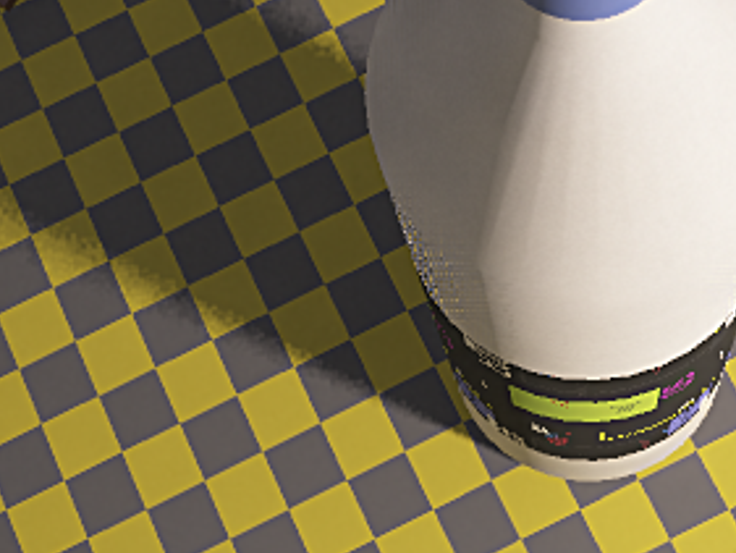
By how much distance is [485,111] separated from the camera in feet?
0.989

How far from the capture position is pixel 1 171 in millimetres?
601

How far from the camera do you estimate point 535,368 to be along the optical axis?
39.6cm

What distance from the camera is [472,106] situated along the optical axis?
303 millimetres

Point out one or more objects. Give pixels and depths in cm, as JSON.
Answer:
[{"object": "bottle", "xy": [588, 142], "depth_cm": 29.7}]

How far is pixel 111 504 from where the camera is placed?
0.564 metres

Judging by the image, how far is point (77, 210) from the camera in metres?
0.593
